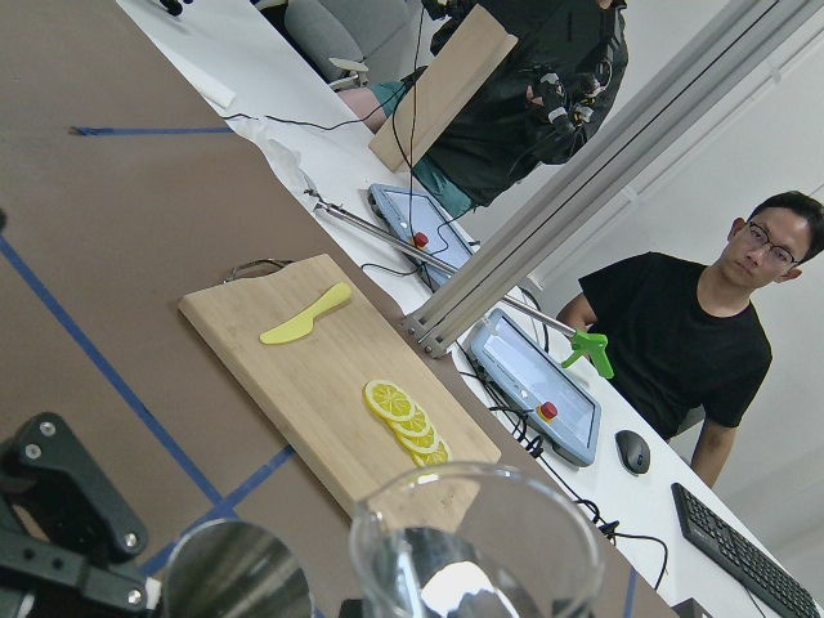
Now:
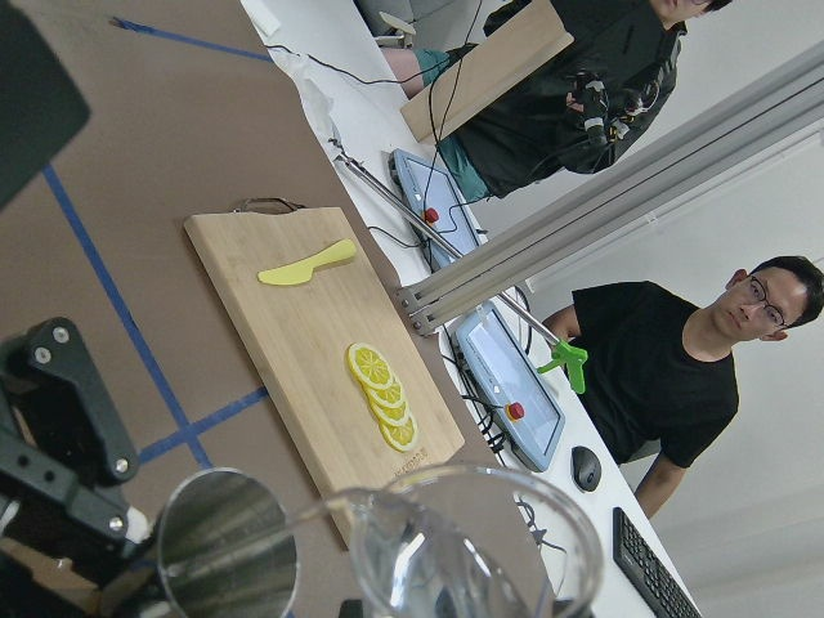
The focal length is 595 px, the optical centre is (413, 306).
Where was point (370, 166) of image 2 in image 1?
[350, 207]
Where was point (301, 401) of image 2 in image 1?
[328, 450]
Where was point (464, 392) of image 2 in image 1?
[491, 403]
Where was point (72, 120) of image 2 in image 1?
moved
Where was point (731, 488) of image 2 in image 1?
[788, 437]
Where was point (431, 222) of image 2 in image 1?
[422, 245]
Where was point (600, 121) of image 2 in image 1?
[563, 110]
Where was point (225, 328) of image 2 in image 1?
[239, 397]
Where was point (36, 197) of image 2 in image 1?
[31, 313]
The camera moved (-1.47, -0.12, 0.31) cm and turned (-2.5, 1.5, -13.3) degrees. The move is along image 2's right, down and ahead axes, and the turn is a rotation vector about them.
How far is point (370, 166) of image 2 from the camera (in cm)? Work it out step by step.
In image 1: (350, 207)
Lens distortion: small
Corrected for the turn = (350, 207) rotated by (2.5, -1.5, 13.3) degrees = (362, 166)
Shift in x = 362 - 370 = -8 px, too small to triangulate
Estimated depth ≈ 114.2 cm
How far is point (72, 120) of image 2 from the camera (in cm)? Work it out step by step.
In image 1: it moved, so can't triangulate
Estimated depth ≈ 13.7 cm
